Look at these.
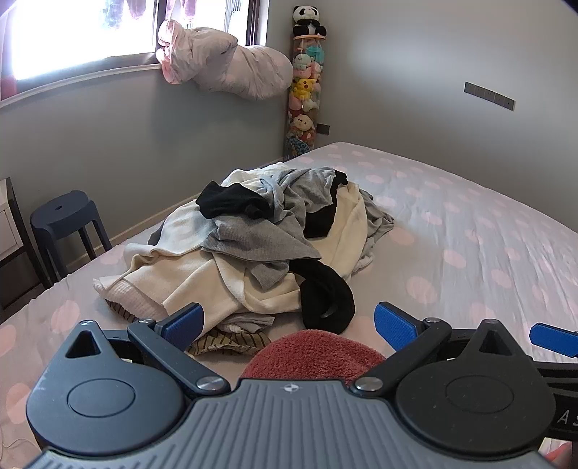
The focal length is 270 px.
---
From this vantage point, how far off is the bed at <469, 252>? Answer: 618mm.
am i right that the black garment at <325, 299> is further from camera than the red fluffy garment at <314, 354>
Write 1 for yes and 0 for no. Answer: 1
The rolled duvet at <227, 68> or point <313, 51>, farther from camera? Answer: Point <313, 51> is more distant.
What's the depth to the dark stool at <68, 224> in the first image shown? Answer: That's 707mm.
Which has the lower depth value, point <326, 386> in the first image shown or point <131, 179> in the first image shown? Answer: It's point <326, 386> in the first image shown.
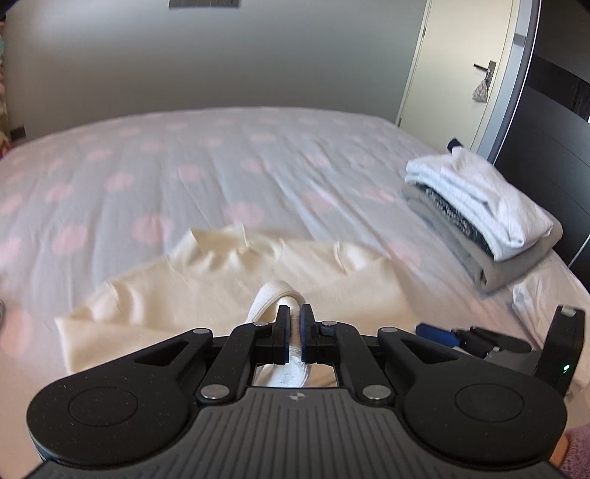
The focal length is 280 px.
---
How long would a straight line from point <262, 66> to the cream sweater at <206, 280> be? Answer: 1704mm
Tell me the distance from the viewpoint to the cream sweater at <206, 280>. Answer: Roughly 335mm from the viewpoint.
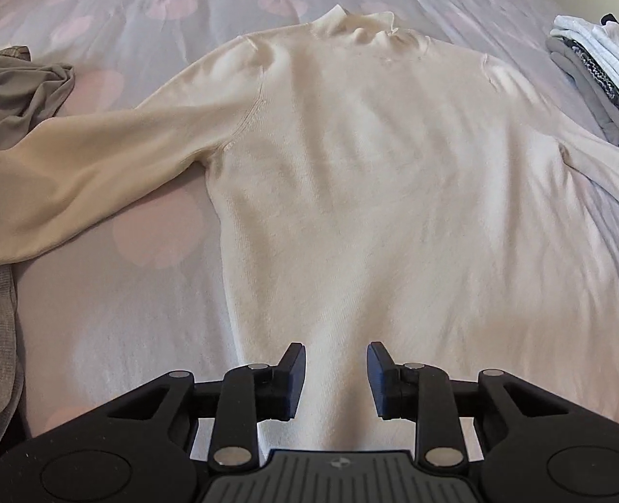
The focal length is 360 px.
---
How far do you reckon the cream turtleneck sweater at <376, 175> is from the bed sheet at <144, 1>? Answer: About 435mm, straight-line.
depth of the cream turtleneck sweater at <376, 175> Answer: I'd say 291mm.
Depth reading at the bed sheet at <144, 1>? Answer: Somewhere near 387mm.
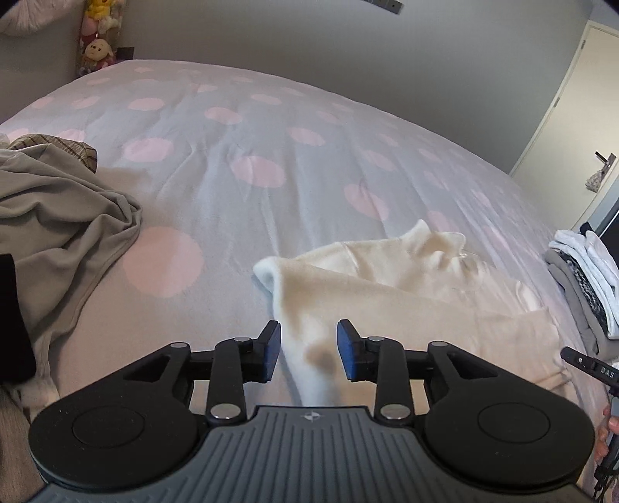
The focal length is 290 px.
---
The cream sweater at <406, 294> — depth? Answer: Around 274mm.
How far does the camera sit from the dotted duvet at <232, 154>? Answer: Somewhere near 358mm.
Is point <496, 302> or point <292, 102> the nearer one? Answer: Should be point <496, 302>.
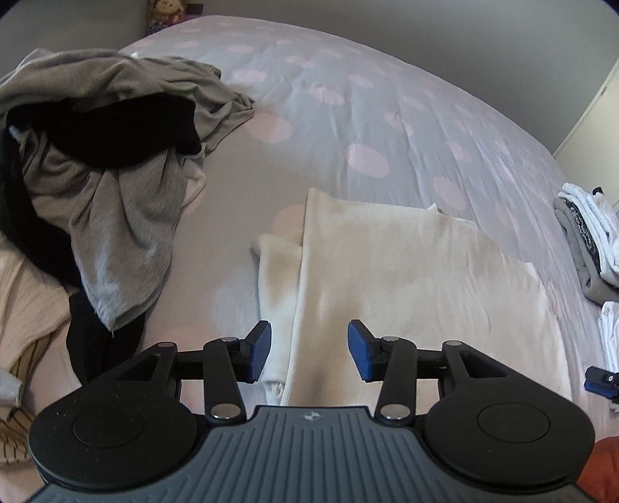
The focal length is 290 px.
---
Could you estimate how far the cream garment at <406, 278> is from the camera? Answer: The cream garment at <406, 278> sits about 287mm away.
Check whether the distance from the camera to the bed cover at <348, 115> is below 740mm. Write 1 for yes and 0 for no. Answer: 1
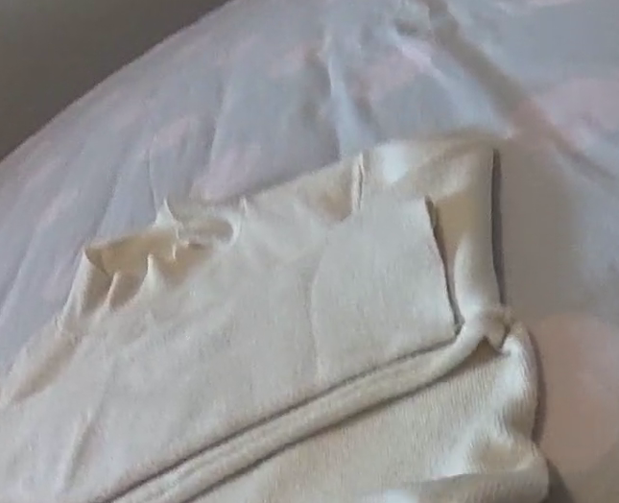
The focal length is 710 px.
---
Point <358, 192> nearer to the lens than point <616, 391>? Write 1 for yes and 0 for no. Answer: 0
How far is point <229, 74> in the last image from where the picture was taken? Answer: Around 775mm.
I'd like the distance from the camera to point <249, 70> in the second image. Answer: 1509mm or so.
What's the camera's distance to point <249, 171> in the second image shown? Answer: Approximately 567mm.
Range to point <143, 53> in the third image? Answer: 331mm, roughly.
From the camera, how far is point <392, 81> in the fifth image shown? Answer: I'd say 676mm.
